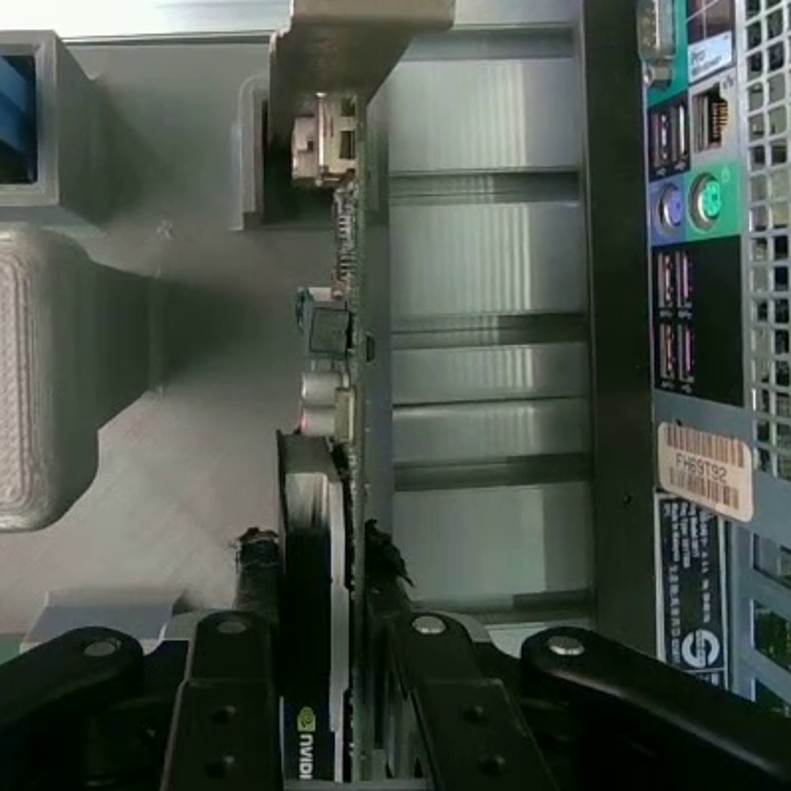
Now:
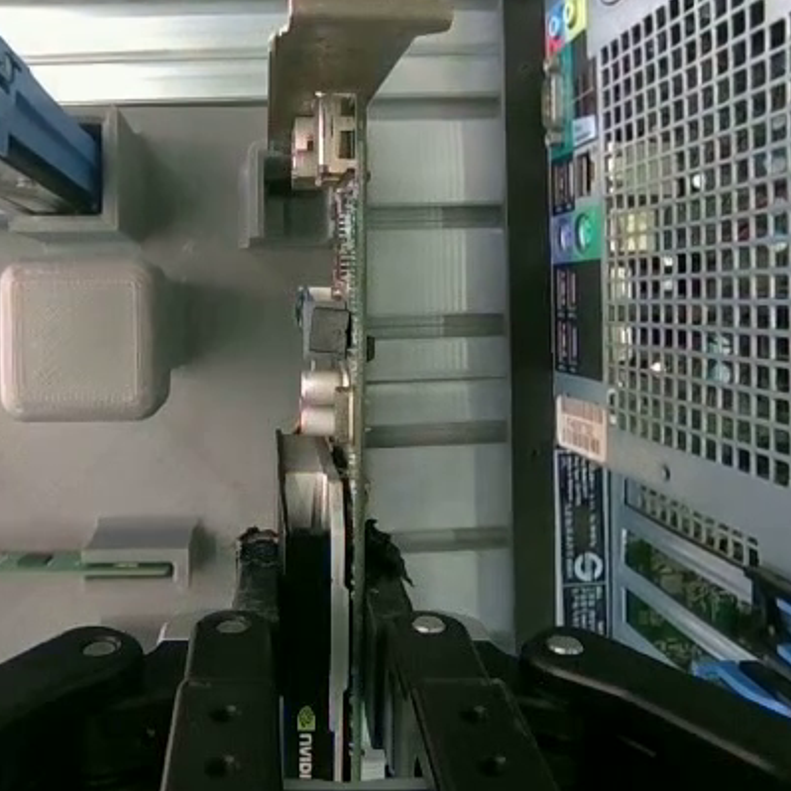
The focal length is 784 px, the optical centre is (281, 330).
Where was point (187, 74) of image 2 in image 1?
[169, 2]
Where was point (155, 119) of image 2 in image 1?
[120, 62]
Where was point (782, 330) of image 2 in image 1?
out of view
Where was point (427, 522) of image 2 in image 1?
[478, 585]
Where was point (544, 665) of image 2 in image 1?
on the gripper
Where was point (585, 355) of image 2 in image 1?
[702, 369]
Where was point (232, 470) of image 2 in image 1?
[226, 525]
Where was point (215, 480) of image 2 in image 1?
[202, 538]
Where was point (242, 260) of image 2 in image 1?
[234, 246]
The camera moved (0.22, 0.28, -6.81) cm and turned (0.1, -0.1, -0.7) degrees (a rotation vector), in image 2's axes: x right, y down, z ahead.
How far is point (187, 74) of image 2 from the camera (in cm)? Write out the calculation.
Same point in image 1: (169, 2)
Lens distortion: small
With the camera's turn undone = (169, 2) rotated by (-0.1, 0.1, 0.7) degrees = (174, 2)
Shift in y = 2 - 74 = -72 px
Pixels from centre = 2 - 330 = -328 px
Depth = (focal length * move down - pixels from centre * move ahead) / shift = (784 * 0.28 - (-328) * (-6.81)) / (-72) = (219.52 - 2233.68) / (-72) = -2014.16 / (-72) = 28.0 cm
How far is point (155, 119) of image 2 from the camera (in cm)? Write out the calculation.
Same point in image 1: (120, 62)
Lens distortion: small
With the camera's turn undone = (120, 62) rotated by (-0.1, 0.1, 0.7) degrees = (125, 62)
Shift in y = 62 - 119 = -57 px
Pixels from centre = 62 - 330 = -268 px
Depth = (focal length * move down - pixels from centre * move ahead) / shift = (784 * 0.28 - (-268) * (-6.81)) / (-57) = (219.52 - 1825.08) / (-57) = -1605.56 / (-57) = 28.2 cm
